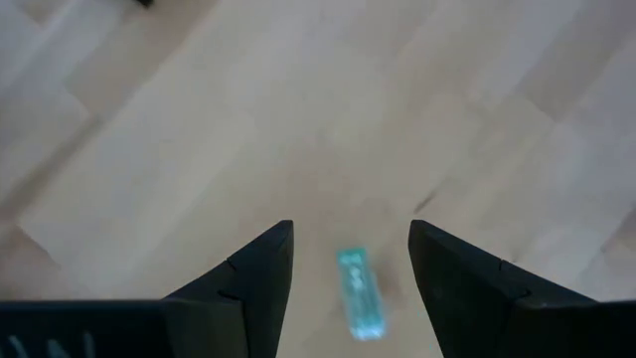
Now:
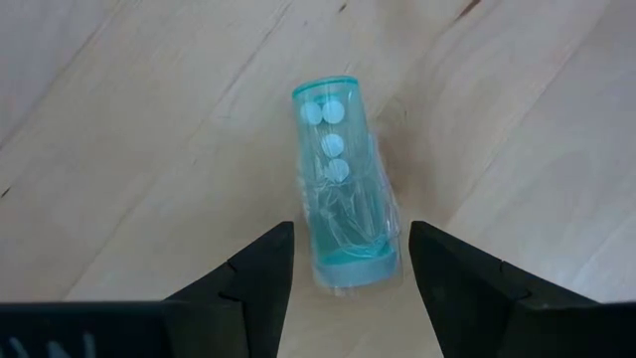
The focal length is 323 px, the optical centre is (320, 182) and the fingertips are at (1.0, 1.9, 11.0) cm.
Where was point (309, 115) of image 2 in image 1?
[345, 260]
